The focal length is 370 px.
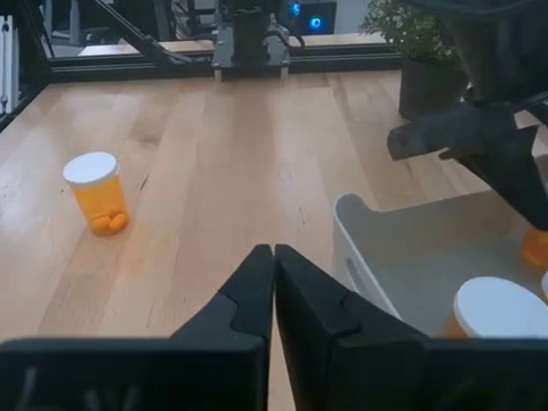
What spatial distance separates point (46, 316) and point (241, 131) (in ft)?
0.997

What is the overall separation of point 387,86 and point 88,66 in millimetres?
488

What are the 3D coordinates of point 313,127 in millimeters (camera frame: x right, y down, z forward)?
(49, -100, 478)

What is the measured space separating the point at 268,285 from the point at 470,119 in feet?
0.685

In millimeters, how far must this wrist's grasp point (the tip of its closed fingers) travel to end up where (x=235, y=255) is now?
209

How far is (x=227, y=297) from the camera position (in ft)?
0.234

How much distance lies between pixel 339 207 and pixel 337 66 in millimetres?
427

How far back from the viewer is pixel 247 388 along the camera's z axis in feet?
0.112

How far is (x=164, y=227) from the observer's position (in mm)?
338

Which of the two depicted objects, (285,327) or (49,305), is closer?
(285,327)

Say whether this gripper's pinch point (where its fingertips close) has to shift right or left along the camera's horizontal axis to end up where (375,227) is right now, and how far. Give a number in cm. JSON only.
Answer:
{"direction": "right", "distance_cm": 7.7}

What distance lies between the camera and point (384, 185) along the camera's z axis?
1.280ft

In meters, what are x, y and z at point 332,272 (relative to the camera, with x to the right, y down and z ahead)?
(0.046, 0.053, 0.297)

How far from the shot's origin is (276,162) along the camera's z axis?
41.9cm

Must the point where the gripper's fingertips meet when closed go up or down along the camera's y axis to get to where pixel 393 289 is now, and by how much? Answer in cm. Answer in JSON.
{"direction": "down", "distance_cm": 4.6}

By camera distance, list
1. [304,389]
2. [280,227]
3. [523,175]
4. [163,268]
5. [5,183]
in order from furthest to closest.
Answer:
[5,183], [280,227], [163,268], [523,175], [304,389]

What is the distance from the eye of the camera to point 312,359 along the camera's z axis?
7.5 cm

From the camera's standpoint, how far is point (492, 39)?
24.4cm

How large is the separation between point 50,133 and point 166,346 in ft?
1.754

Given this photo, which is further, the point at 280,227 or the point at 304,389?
the point at 280,227

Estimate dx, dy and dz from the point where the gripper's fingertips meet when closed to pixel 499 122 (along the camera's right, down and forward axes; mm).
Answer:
(139, -70, 131)

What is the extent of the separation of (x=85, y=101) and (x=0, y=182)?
0.674 feet

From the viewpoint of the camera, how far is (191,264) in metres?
0.305

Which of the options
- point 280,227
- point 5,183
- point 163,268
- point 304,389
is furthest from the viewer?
point 5,183

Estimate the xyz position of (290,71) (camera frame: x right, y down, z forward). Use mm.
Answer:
(26, -220, 610)

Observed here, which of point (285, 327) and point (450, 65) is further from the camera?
point (450, 65)

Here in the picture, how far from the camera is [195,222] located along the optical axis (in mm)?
344
